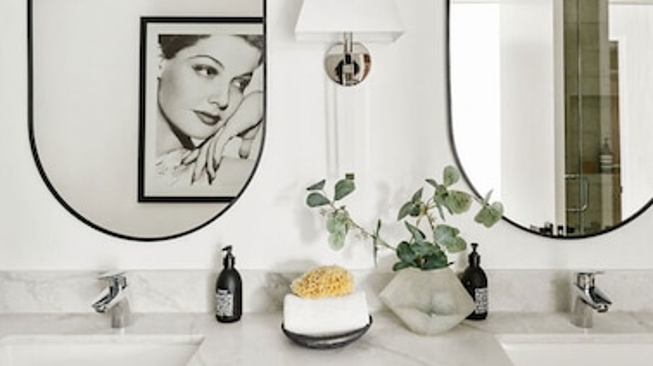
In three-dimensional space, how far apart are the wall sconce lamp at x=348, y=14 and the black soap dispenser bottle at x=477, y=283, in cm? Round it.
71

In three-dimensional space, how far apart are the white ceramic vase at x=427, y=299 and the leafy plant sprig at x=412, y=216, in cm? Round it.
21

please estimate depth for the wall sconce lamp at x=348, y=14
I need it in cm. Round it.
191

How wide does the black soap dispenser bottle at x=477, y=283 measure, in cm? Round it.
6

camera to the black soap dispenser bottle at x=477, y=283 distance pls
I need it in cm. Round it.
194

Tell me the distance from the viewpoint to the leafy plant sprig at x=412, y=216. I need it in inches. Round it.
77

